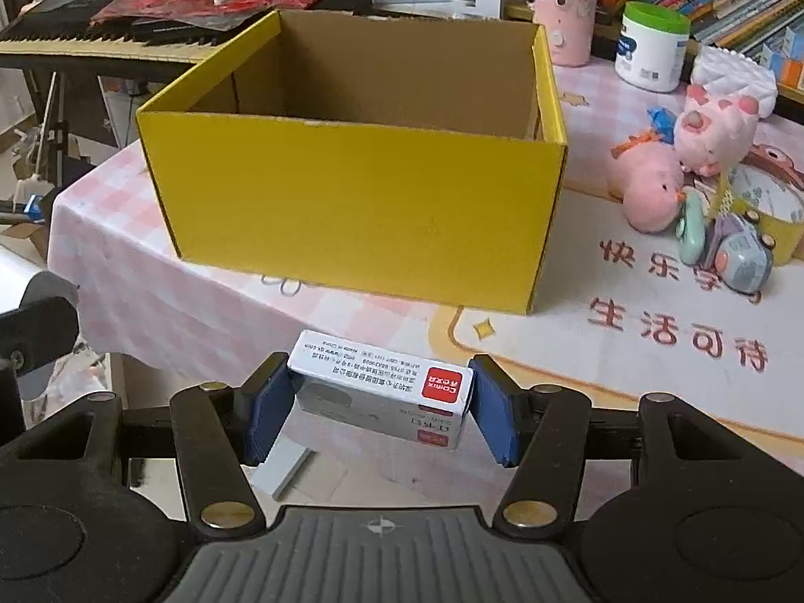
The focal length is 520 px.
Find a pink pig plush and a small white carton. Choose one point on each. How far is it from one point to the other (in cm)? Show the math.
Pink pig plush: pixel (715, 131), depth ≈ 38.0 cm
Small white carton: pixel (390, 393), depth ≈ 12.7 cm
Difference in the image plane ≈ 32.8 cm
Depth difference = 38.0 - 12.7 = 25.3 cm
Total distance = sqrt(difference in the image plane^2 + depth difference^2) = sqrt(32.8^2 + 25.3^2) = 41.4 cm
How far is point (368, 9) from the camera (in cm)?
81.5
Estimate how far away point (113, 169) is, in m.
0.444
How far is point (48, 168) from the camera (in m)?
1.234
